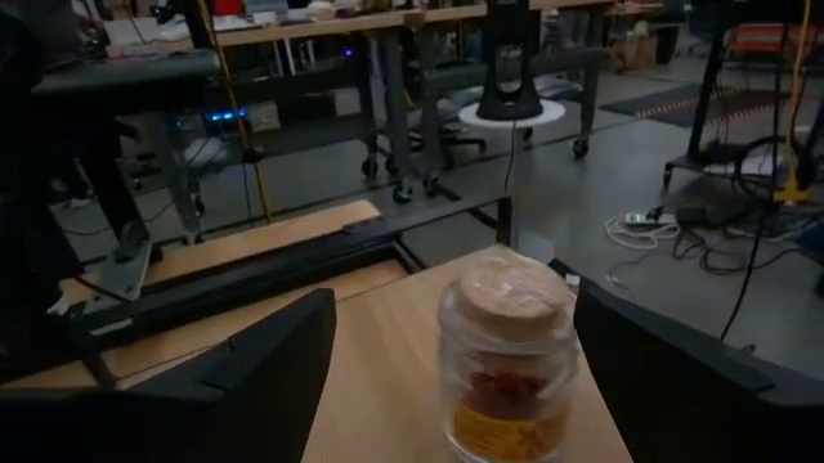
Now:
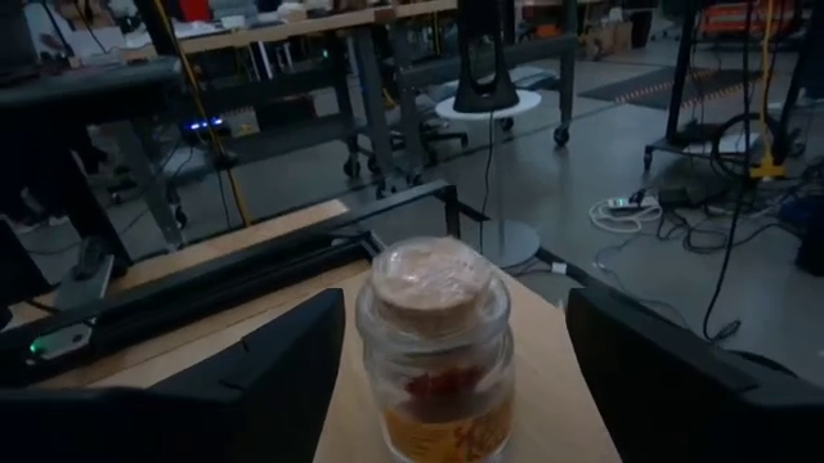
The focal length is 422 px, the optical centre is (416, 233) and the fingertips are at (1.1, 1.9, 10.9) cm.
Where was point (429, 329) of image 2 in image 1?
[507, 334]
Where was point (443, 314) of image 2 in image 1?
[524, 323]
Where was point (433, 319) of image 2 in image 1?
[513, 326]
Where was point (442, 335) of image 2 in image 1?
[518, 341]
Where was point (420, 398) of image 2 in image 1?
[483, 393]
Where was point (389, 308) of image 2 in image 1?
[476, 310]
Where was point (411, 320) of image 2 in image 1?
[493, 324]
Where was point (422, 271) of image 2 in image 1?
[506, 282]
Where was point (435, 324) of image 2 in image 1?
[514, 331]
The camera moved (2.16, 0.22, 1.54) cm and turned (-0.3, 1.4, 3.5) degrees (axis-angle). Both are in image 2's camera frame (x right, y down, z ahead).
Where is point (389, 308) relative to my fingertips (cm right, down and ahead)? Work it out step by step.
Same point in image 1: (476, 310)
Lens distortion: small
With the camera's turn undone = (476, 310) rotated by (0.3, -1.4, -3.5) degrees = (470, 304)
Shift in x = 470 - 389 = 81 px
Pixels from centre = 470 - 416 = 54 px
Depth = (focal length * move right - pixels from centre * move ahead) / shift = (422 * 2.16 - 54 * 1.54) / 81 = (911.52 - 83.16) / 81 = 828.36 / 81 = 10.2 cm
Right of the camera = (x - centre x) * depth / focal length = (389 - 416) * 10.2 / 422 = -0.7 cm
Down from the camera = (y - centre y) * depth / focal length = (308 - 233) * 10.2 / 422 = 1.8 cm
From the fingertips = (right, down, depth) - fingertips = (-0.7, 1.8, 10.2) - (1.1, 1.9, 10.9) = (-1.8, -0.1, -0.7) cm
If I closed now, would that point be between the fingertips? yes
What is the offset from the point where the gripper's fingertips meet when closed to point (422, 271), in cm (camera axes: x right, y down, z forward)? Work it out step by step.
Same point in image 1: (506, 282)
Lens distortion: small
With the camera's turn undone = (506, 282) rotated by (0.3, -1.4, -3.5) degrees = (498, 274)
Shift in x = 498 - 422 = 76 px
Pixels from centre = 498 - 416 = 82 px
Depth = (focal length * move right - pixels from centre * move ahead) / shift = (422 * 2.16 - 82 * 1.54) / 76 = (911.52 - 126.28) / 76 = 785.24 / 76 = 10.3 cm
Right of the camera = (x - centre x) * depth / focal length = (422 - 416) * 10.3 / 422 = 0.1 cm
Down from the camera = (y - centre y) * depth / focal length = (271 - 233) * 10.3 / 422 = 0.9 cm
From the fingertips = (right, down, depth) - fingertips = (0.1, 0.9, 10.3) - (1.1, 1.9, 10.9) = (-1.0, -1.0, -0.6) cm
If I closed now, would that point be between the fingertips? maybe
